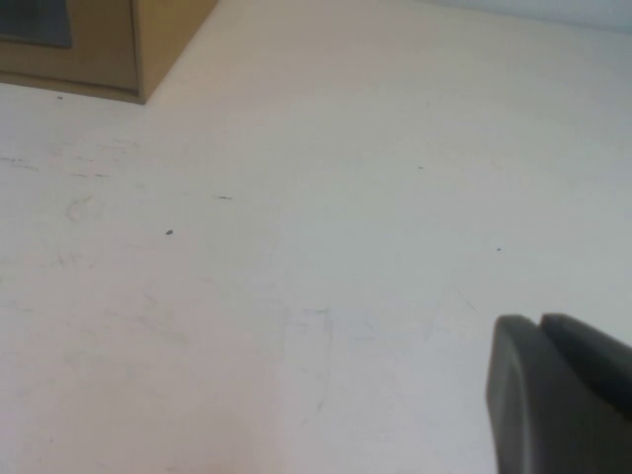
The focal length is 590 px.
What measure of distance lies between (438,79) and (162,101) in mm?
240

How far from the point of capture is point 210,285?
30.8 cm

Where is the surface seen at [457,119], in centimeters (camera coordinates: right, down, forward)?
(11.8, -9.8, 47.2)

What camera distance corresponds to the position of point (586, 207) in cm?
39.7

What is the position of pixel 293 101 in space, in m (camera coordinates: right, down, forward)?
(-0.011, -0.112, 0.469)

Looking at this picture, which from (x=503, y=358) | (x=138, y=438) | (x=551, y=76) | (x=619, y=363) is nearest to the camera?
(x=619, y=363)

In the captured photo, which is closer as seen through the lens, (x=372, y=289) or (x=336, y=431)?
(x=336, y=431)

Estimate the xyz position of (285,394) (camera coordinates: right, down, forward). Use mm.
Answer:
(-10, 66, 263)

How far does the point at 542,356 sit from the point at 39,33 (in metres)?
0.427

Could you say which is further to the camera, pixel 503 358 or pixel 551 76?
pixel 551 76

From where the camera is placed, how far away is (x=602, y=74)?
571mm

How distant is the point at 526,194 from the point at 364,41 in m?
0.251

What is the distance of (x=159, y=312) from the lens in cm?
29.1

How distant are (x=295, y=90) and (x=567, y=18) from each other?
0.386 metres

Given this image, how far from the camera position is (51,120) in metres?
0.411

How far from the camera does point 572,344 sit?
0.301 feet

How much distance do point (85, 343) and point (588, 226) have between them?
30.4 cm

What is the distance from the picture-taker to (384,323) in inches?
11.83

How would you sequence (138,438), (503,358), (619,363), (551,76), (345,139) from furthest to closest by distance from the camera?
(551,76)
(345,139)
(138,438)
(503,358)
(619,363)

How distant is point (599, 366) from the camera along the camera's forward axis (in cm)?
8.3

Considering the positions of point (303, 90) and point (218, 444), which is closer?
point (218, 444)

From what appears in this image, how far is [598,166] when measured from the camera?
17.34 inches

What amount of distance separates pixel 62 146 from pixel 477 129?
300 mm
